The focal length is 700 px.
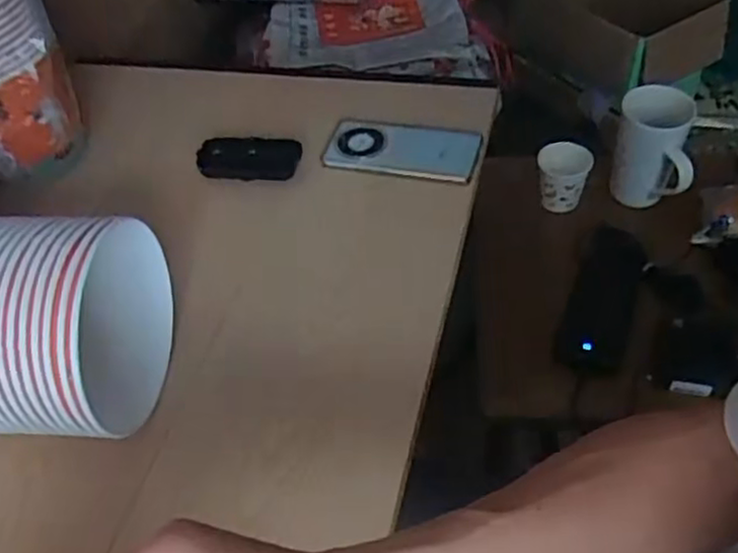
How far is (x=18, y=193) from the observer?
28.82 inches

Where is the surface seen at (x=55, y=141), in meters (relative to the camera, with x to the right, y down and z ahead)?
(-0.348, -0.150, 0.783)

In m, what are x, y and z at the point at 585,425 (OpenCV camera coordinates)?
(0.234, 0.162, 0.761)

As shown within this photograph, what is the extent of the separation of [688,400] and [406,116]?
439 mm

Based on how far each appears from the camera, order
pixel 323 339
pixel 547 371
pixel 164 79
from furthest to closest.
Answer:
pixel 164 79 → pixel 547 371 → pixel 323 339

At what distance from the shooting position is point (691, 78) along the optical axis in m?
1.785

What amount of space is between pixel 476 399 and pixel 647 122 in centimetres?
42.2

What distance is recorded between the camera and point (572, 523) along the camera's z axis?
14.09 inches

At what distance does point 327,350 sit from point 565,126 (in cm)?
132.0

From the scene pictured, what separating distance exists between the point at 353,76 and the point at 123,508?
57.6cm

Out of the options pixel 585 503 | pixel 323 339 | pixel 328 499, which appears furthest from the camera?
pixel 323 339

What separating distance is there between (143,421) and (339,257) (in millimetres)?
243

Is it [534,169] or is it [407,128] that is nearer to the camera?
[407,128]

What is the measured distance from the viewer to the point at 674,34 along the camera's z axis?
61.23 inches

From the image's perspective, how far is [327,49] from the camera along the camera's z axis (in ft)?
4.001

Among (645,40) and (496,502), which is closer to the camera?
(496,502)

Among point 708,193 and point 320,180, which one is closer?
point 320,180

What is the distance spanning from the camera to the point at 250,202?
0.725m

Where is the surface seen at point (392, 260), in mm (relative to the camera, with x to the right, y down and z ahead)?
(23, -15, 677)

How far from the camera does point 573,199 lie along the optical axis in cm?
95.0

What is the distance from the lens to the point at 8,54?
0.684 m

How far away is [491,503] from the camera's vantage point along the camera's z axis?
36.4cm

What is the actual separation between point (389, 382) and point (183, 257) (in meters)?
0.250
